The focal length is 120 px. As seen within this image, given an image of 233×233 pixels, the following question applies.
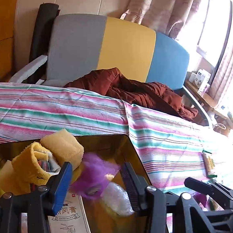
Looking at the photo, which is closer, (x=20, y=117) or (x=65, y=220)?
(x=65, y=220)

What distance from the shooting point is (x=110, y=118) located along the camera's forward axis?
1.142ft

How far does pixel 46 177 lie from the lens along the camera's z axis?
114 mm

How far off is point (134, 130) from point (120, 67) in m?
0.64

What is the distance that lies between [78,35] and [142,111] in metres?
0.70

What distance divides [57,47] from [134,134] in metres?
0.81

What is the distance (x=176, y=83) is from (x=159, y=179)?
0.95 metres

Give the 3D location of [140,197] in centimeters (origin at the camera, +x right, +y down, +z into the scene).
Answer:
(1.8, 5.2, 6.8)

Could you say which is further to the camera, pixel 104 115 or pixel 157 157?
pixel 104 115

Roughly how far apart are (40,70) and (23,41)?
1.590ft

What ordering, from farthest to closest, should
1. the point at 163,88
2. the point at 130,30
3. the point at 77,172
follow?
1. the point at 130,30
2. the point at 163,88
3. the point at 77,172

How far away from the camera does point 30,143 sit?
17.2cm

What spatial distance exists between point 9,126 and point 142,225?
37.5cm

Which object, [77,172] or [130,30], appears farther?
[130,30]

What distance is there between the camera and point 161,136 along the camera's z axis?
362 mm

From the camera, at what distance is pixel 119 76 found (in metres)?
0.57

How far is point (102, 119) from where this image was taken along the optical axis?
33.4cm

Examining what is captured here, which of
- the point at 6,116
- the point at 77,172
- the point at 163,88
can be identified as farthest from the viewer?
the point at 163,88

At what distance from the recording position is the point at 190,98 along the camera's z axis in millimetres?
901

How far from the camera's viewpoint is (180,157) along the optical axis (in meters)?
0.32

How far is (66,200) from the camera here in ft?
0.41

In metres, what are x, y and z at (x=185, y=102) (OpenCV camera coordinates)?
(0.870, -0.194, 1.377)

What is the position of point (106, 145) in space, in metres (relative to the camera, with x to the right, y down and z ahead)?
(-0.020, 0.059, 0.247)
